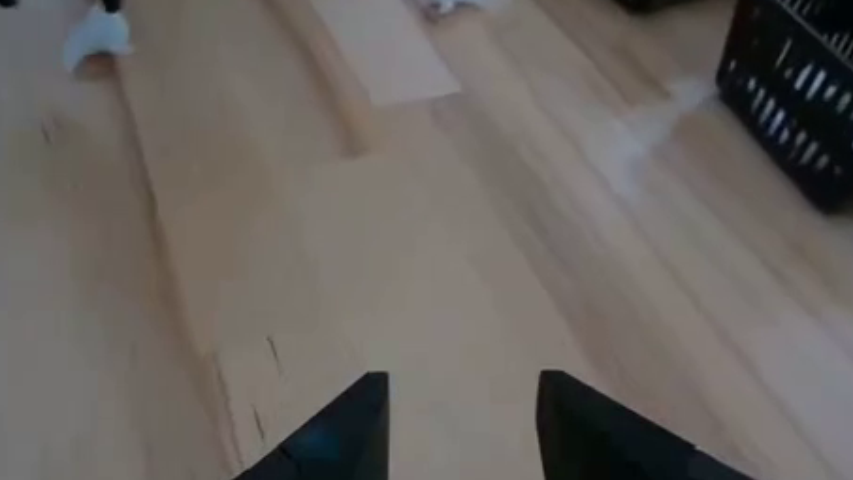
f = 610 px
Question: does the tool need to go right to center on the black bin at (848, 72)
Return a boolean.
Answer: True

Question: How far ahead of the fingertips is the black bin at (848, 72), measured along the gripper's pointing direction? Use cm. Write numbers in words.
Answer: Thirteen centimetres

Question: Along the gripper frame's vertical axis, how far is the black bin at (848, 72) from where the gripper points? Use cm. Write numbers in words.
Answer: Up five centimetres

